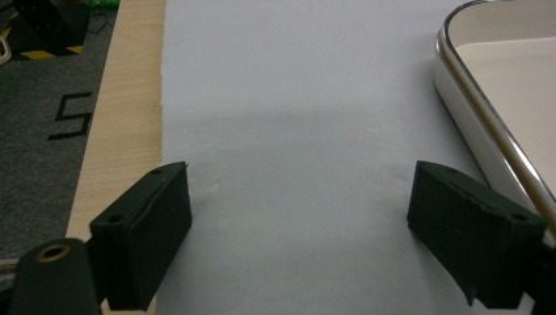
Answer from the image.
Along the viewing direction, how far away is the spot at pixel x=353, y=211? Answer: around 4.3 in
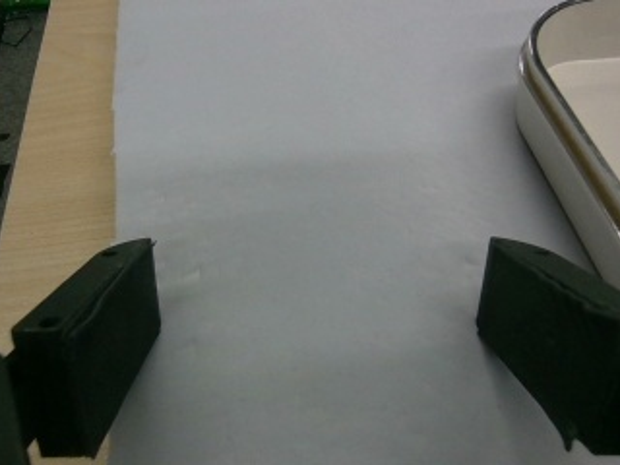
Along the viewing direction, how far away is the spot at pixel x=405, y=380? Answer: around 3.9 in
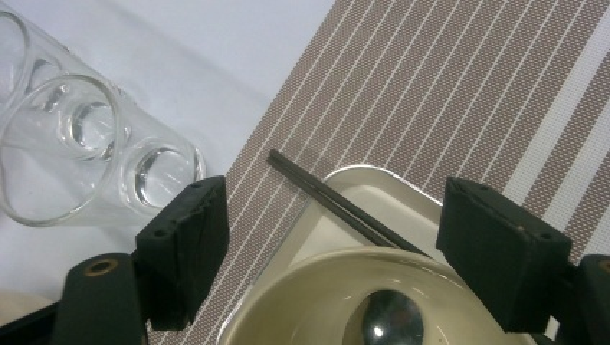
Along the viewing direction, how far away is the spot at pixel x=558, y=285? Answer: around 2.5 in
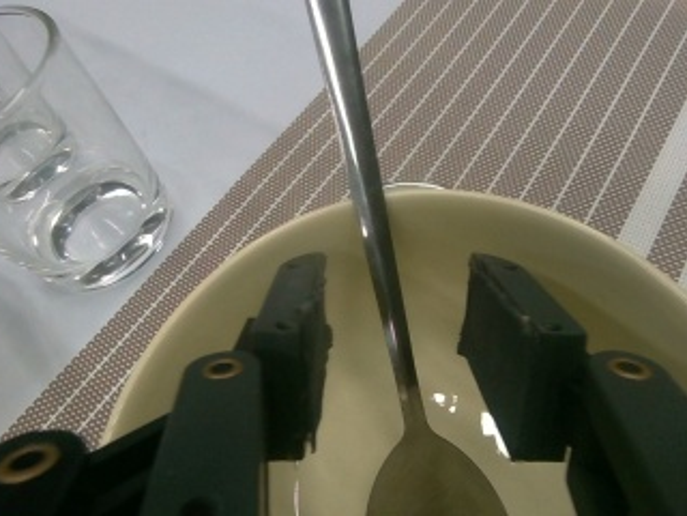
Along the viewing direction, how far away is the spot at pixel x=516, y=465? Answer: around 5.1 in
